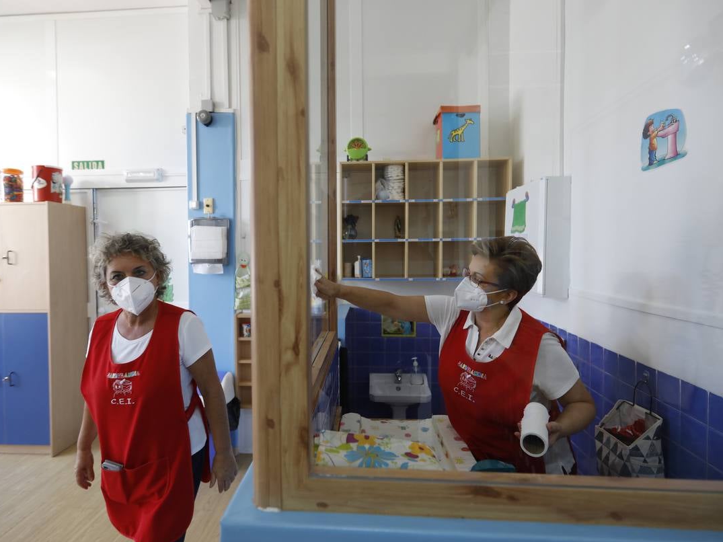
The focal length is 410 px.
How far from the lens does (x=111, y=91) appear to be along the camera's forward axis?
328 cm

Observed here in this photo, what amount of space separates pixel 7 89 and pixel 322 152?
3737 millimetres

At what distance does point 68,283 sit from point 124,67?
1819 millimetres

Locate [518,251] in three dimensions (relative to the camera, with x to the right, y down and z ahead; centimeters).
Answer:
(49, -6, 133)

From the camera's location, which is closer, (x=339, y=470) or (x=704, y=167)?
(x=339, y=470)

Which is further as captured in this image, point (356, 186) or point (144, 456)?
point (356, 186)

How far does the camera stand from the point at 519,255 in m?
1.33

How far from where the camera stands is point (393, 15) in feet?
5.59

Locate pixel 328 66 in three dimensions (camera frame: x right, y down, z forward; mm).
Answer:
(-117, -703, 1403)

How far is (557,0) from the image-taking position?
1.76m

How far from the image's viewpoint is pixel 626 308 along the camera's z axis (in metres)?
1.49

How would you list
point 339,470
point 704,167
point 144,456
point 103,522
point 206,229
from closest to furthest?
point 339,470 → point 704,167 → point 144,456 → point 103,522 → point 206,229

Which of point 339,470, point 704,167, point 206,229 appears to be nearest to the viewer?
point 339,470

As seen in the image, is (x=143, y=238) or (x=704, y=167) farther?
(x=143, y=238)

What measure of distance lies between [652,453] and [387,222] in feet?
3.73

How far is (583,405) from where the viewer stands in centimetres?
124

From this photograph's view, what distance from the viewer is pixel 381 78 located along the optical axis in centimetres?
177

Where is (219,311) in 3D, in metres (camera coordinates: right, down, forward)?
(-1.11, 0.31, 3.16)

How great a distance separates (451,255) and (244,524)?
108cm

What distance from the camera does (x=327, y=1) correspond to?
1320mm

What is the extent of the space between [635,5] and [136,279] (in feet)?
6.42

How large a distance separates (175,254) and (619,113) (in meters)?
3.15

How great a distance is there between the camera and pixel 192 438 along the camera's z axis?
57.4 inches
